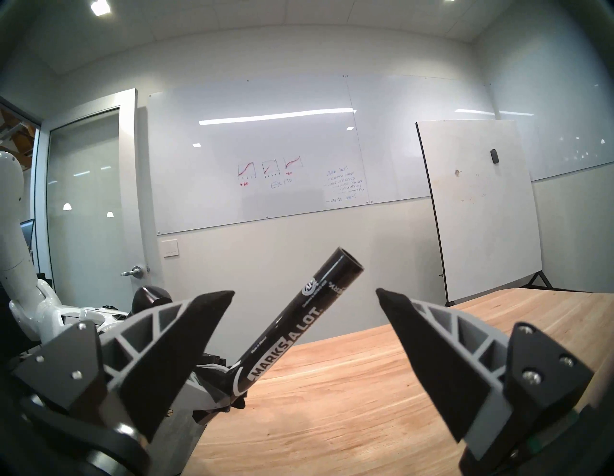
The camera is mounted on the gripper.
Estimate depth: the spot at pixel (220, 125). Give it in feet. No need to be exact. 6 ft
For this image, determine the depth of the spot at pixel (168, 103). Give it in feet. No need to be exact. 6 ft
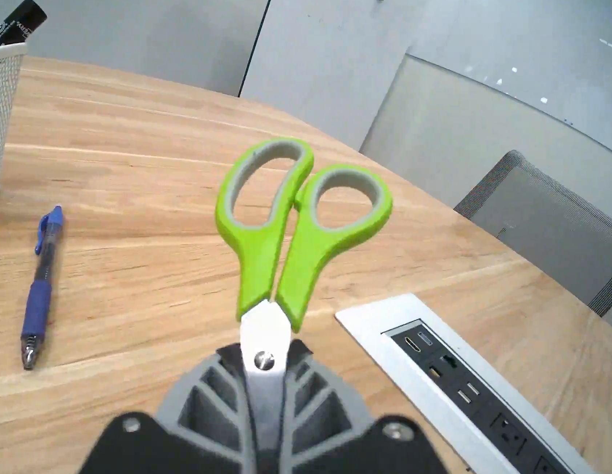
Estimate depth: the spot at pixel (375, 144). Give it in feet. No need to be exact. 10 ft
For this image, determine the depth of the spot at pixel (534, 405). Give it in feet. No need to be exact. 1 ft
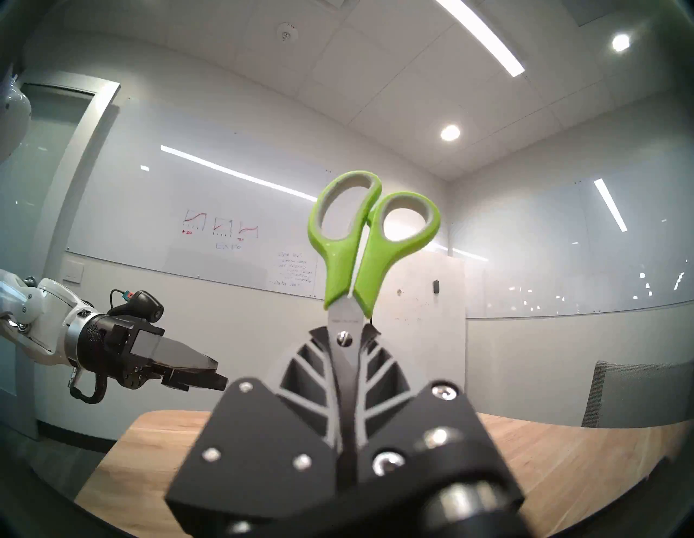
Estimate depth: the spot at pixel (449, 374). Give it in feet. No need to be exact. 8 ft
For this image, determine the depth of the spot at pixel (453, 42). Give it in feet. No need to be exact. 5 ft
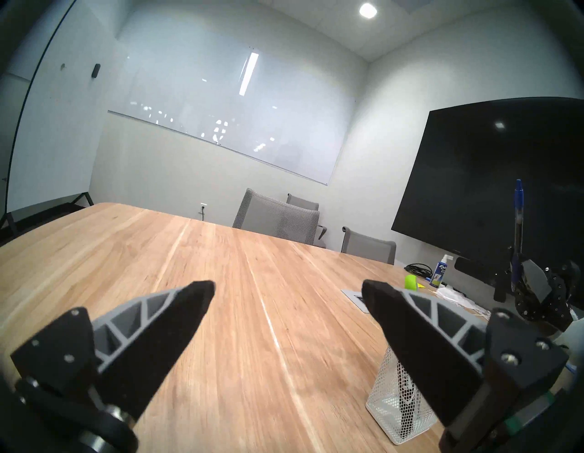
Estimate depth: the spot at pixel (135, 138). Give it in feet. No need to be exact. 7 ft
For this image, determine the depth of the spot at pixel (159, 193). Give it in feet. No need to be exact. 8 ft
